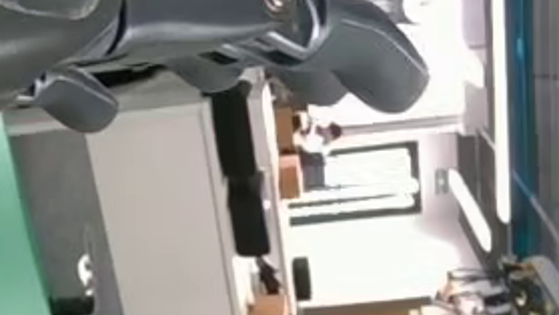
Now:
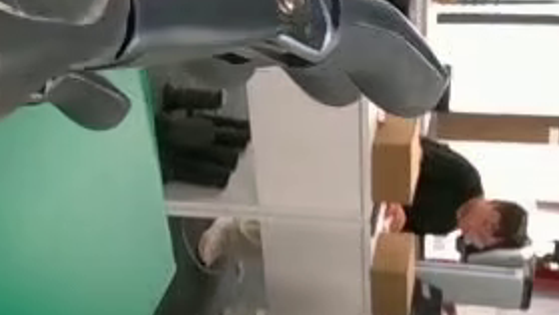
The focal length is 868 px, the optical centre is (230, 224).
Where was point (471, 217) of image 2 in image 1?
out of view
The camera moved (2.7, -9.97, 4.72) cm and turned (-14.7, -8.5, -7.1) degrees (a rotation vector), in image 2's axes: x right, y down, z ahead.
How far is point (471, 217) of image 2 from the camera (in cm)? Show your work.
Match in image 1: out of view, so can't triangulate
Depth ≈ 282.7 cm
